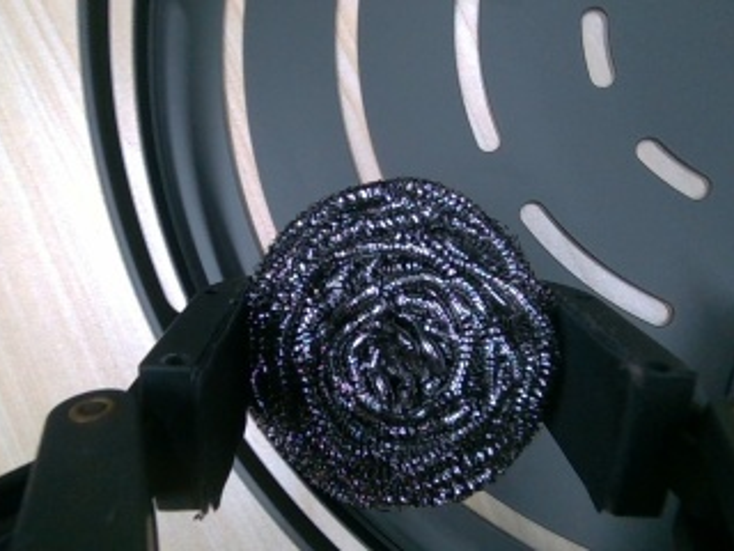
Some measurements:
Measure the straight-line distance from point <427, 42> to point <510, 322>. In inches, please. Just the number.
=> 5.0
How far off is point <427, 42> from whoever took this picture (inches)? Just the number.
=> 6.6
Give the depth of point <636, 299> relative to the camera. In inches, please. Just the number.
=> 6.4
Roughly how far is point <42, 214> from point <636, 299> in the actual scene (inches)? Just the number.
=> 8.2
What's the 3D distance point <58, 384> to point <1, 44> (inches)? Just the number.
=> 5.1
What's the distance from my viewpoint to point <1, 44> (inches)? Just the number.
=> 7.1
